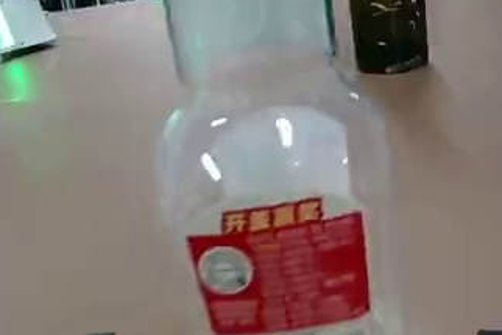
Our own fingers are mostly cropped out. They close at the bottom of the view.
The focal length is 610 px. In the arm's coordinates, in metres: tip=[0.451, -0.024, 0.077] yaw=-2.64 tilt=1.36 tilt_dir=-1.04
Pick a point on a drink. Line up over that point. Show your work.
Drink: pixel (281, 215)
Where the gripper would land: (304, 333)
Offset right in the image: about 0.000 m
Offset up in the image: about -0.009 m, after correcting for the viewing angle (in raw pixels, the point is above the landing spot)
Image right, in the arm's axes = (cos(yaw), sin(yaw)) = (cos(-2.64), sin(-2.64)) = (-0.877, -0.481)
Image up, in the arm's axes = (-sin(yaw), cos(yaw)) = (0.481, -0.877)
Move = offset right * image right + offset up * image up = 0.000 * (-0.877, -0.481) + (-0.009) * (0.481, -0.877) = (-0.004, 0.008) m
New position = tip + move = (0.451, -0.024) + (-0.004, 0.008) = (0.447, -0.016) m
Distance to move = sqrt((-0.004)^2 + 0.008^2) = 0.009 m
Lined up already (within 0.02 m)? 0.009 < 0.02, so yes
